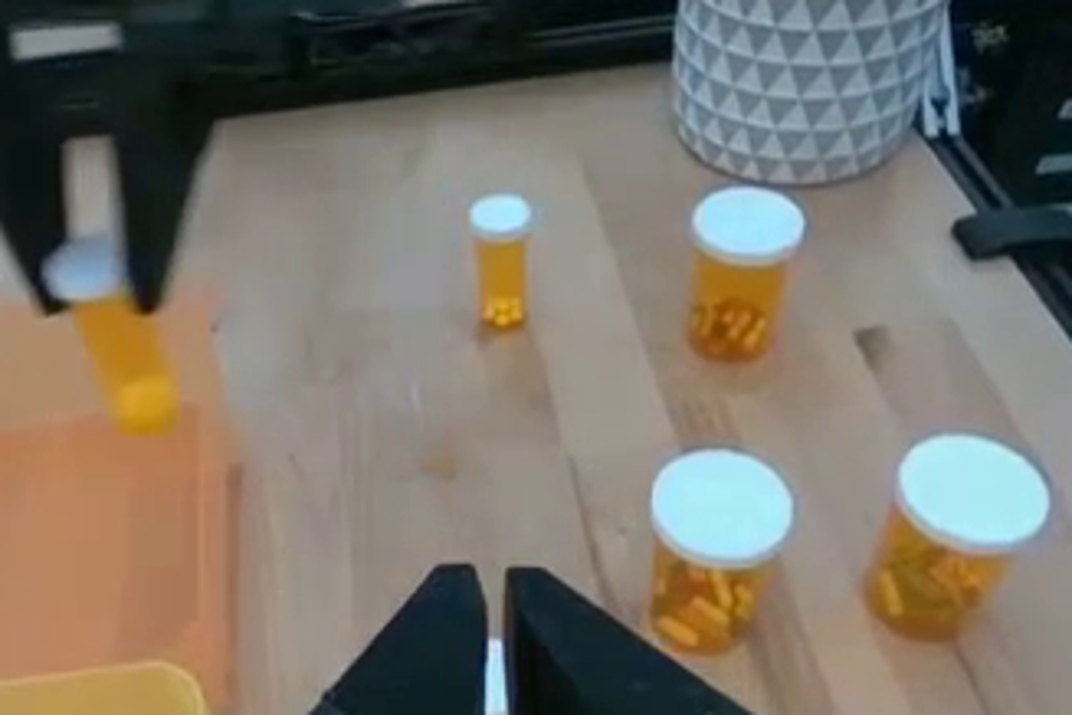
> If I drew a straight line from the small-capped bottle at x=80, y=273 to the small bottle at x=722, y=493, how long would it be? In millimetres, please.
211
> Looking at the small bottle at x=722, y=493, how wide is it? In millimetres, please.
37
